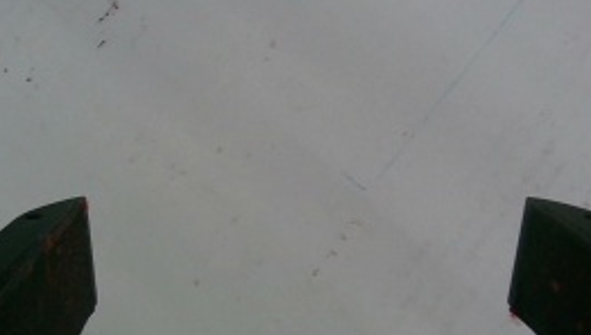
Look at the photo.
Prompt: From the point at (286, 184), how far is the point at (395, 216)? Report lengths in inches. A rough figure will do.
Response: About 2 inches, straight-line.

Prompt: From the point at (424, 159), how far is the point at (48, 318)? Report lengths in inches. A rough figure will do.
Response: About 8 inches, straight-line.

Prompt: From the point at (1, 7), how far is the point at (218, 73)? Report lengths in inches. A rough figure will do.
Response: About 5 inches, straight-line.

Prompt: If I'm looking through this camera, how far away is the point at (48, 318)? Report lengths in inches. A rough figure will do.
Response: The point at (48, 318) sits about 3 inches away.

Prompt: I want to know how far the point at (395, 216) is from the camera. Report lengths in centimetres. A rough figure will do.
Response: It's 23 centimetres away.

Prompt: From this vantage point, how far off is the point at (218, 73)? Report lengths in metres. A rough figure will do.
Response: It's 0.24 metres away.

